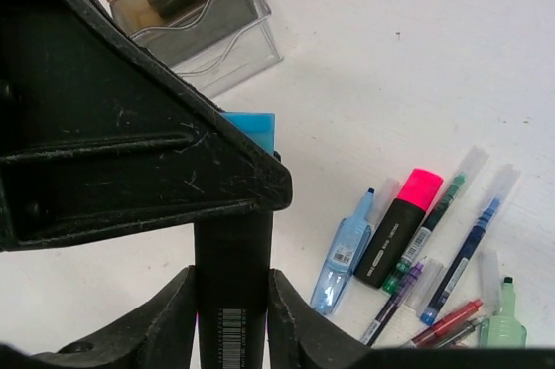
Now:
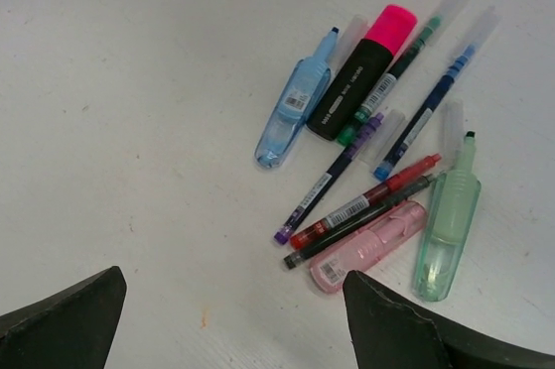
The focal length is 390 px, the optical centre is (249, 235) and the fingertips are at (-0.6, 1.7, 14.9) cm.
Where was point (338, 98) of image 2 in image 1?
[380, 252]
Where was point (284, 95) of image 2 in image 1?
[331, 251]
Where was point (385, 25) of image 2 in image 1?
[414, 186]
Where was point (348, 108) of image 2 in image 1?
[390, 260]
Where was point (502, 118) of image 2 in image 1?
[538, 261]
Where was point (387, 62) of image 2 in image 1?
[420, 218]
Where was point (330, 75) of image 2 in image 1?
[370, 231]
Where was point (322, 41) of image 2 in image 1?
[360, 201]
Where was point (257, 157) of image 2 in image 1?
[312, 306]
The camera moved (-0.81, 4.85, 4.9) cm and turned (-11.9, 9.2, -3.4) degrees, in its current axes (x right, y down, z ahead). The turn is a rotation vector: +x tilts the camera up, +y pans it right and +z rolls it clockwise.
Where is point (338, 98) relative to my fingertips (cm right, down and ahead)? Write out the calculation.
Same point in image 1: (380, 252)
Lens distortion: small
Corrected for the turn = (380, 252) rotated by (11.9, -9.2, 3.4) degrees = (315, 177)
Parallax in y = 177 − 98 = 79 px
Pixels from centre = 177 − 235 = -58 px
Depth = (focal length × move down − pixels from centre × move ahead) ÷ parallax = (390 × 4.85 − (-58) × 4.9) ÷ 79 = (1891.5 − (-284.2)) ÷ 79 = 2175.7 ÷ 79 = 27.5 cm
Right of the camera = (x − centre x) × depth ÷ focal length = (338 − 249) × 27.5 ÷ 390 = 6.3 cm
Down from the camera = (y − centre y) × depth ÷ focal length = (98 − 235) × 27.5 ÷ 390 = -9.7 cm
Offset = (right, down, depth) − fingertips = (6.3, -9.7, 27.5) − (-0.6, 1.7, 14.9) = (6.9, -11.4, 12.6) cm
Between the fingers? no
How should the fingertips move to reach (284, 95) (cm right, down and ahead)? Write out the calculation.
Same point in image 1: (331, 251)
Lens distortion: small
Corrected for the turn = (331, 251) rotated by (11.9, -9.2, 3.4) degrees = (269, 173)
Parallax in y = 173 − 95 = 78 px
Pixels from centre = 173 − 235 = -62 px
Depth = (focal length × move down − pixels from centre × move ahead) ÷ parallax = (390 × 4.85 − (-62) × 4.9) ÷ 78 = (1891.5 − (-303.8)) ÷ 78 = 2195.3 ÷ 78 = 28.1 cm
Right of the camera = (x − centre x) × depth ÷ focal length = (284 − 249) × 28.1 ÷ 390 = 2.5 cm
Down from the camera = (y − centre y) × depth ÷ focal length = (95 − 235) × 28.1 ÷ 390 = -10.1 cm
Offset = (right, down, depth) − fingertips = (2.5, -10.1, 28.1) − (-0.6, 1.7, 14.9) = (3.1, -11.8, 13.2) cm
Between the fingers? no
